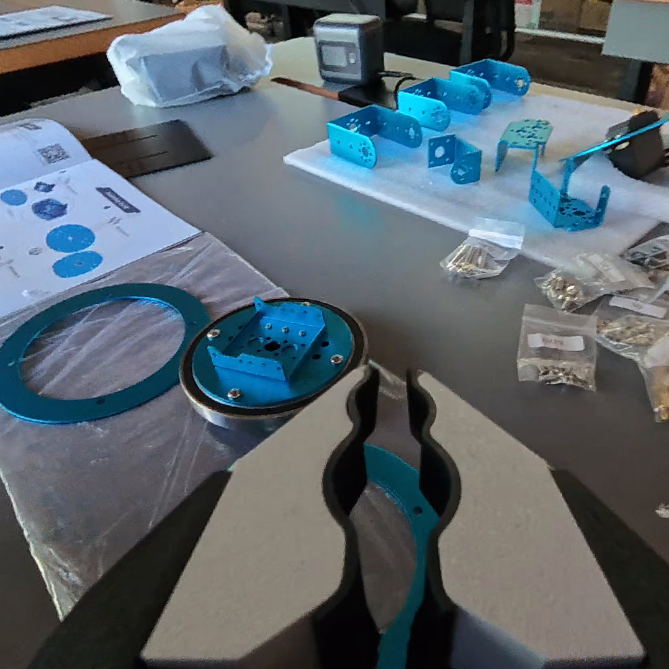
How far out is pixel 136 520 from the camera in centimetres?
21.4

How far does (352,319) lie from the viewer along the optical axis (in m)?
0.28

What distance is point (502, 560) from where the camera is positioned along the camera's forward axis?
69 mm

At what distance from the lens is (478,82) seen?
1.785 feet

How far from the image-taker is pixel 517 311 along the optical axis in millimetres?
292

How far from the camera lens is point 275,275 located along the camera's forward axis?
0.36m

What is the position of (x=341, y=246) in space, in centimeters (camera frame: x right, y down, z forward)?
(0.9, -5.7, 37.6)

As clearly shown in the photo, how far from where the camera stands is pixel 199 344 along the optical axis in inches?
10.81

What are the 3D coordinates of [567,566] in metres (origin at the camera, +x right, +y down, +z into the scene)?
(0.035, 0.035, 0.067)

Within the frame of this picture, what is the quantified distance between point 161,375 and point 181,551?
0.727 ft

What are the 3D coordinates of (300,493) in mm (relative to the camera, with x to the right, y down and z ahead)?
(-6, 29, 88)

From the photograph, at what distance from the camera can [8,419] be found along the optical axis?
0.912ft

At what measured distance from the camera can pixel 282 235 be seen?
39.9cm
